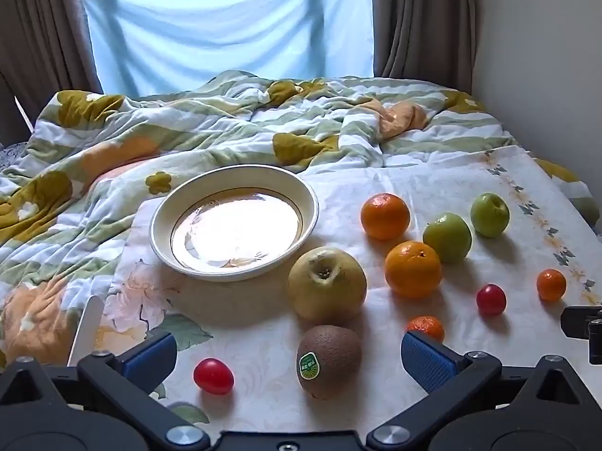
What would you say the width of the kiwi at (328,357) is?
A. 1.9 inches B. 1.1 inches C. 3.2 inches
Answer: A. 1.9 inches
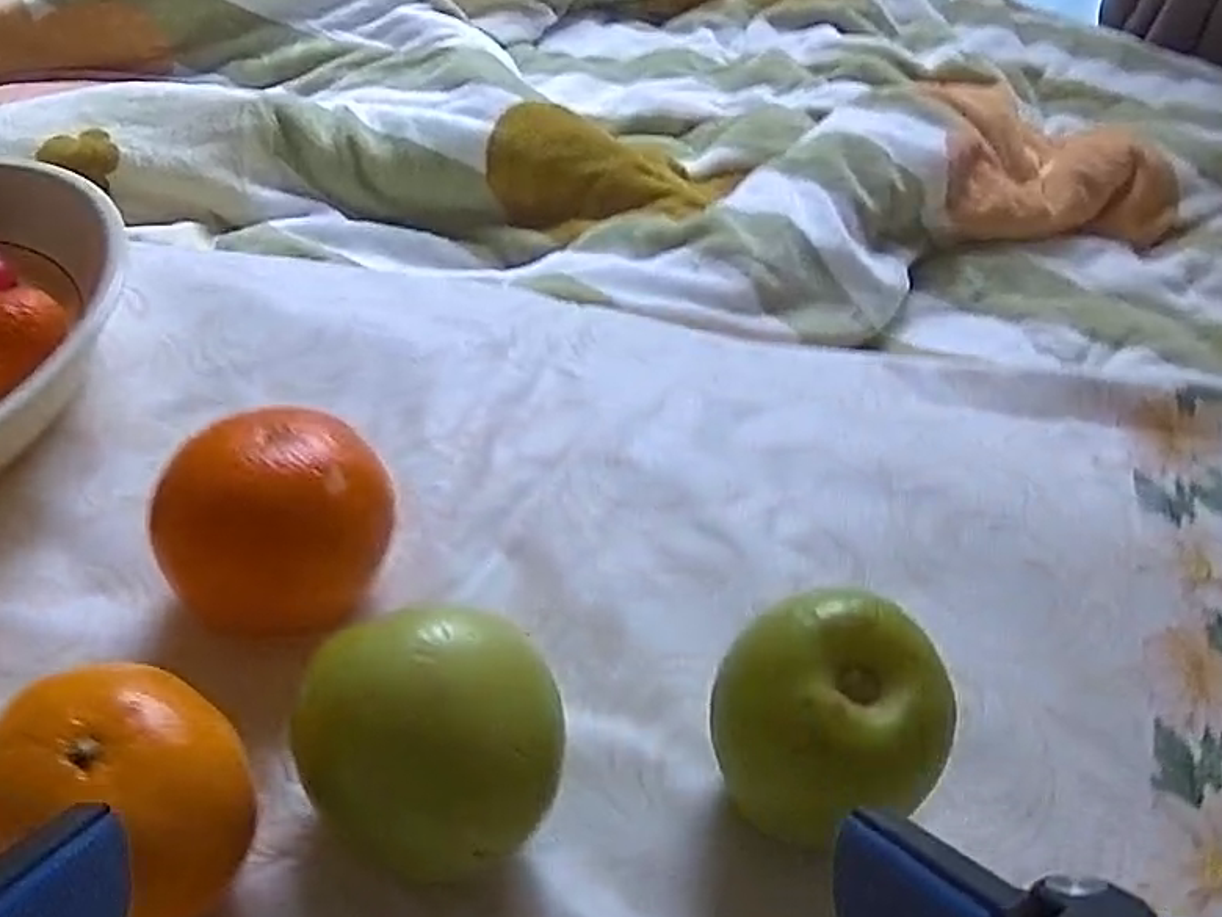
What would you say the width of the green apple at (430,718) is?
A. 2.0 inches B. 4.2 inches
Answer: A. 2.0 inches
